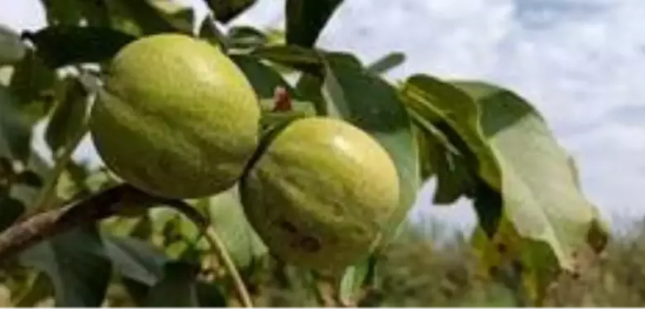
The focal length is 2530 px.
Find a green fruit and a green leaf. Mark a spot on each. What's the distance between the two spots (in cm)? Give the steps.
Green fruit: at (176, 118), depth ≈ 71.5 cm
Green leaf: at (532, 172), depth ≈ 80.5 cm
Gap across the image ≈ 10.9 cm
Depth gap = 80.5 − 71.5 = 9.0 cm
Distance = √(gap across the image² + depth gap²) = √(10.9² + 9.0²) = 14.1 cm
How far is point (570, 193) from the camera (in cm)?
80.4
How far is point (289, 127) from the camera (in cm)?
73.1
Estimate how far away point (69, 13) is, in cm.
100.2
